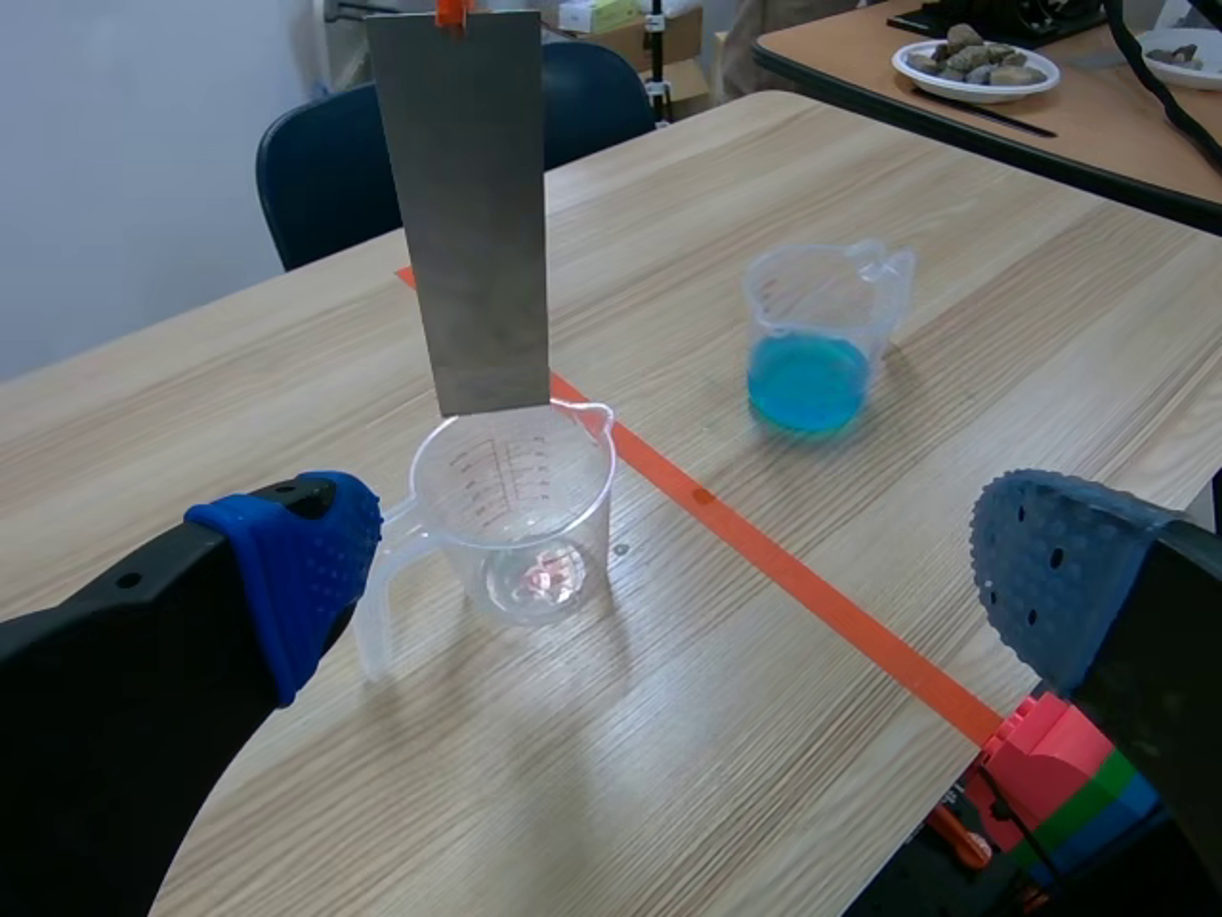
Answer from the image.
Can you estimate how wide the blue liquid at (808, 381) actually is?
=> roughly 0.070 meters
